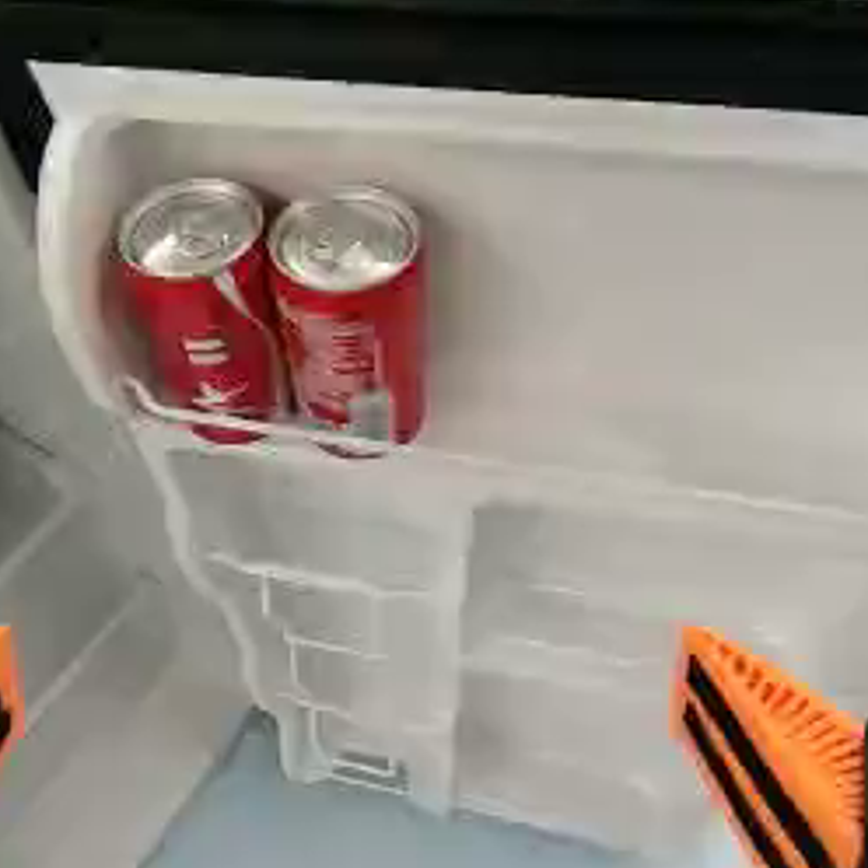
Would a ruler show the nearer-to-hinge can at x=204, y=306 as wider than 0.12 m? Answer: no
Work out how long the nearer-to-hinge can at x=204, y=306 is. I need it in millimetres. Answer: 91 mm
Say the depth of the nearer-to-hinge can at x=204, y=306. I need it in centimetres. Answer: 30.0 cm
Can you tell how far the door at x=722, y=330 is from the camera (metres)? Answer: 0.314 m
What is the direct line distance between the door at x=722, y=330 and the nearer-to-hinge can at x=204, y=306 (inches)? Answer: 7.6 in
